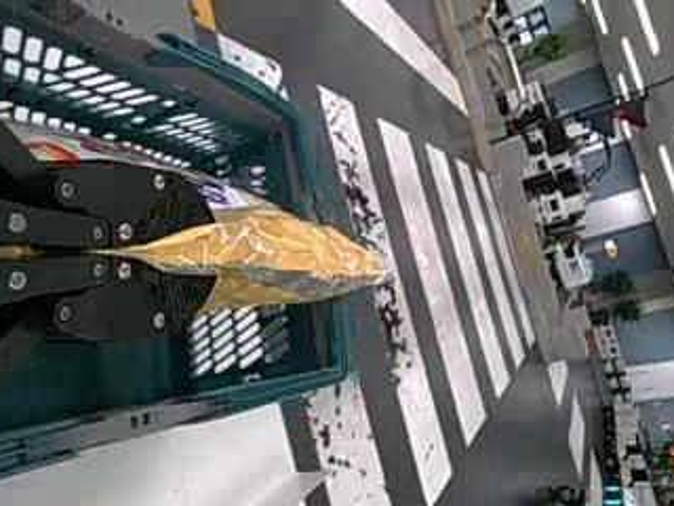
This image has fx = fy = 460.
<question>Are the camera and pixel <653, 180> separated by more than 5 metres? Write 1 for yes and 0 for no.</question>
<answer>1</answer>
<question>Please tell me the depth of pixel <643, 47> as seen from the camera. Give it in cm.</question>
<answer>It's roughly 743 centimetres from the lens.</answer>
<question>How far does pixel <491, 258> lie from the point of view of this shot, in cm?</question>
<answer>491 centimetres, roughly.</answer>
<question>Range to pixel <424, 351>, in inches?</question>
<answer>Close to 106 inches.</answer>
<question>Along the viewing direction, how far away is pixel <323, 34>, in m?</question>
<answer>2.72 metres or so.</answer>
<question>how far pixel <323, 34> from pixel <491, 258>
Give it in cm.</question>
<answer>Just about 312 centimetres.</answer>
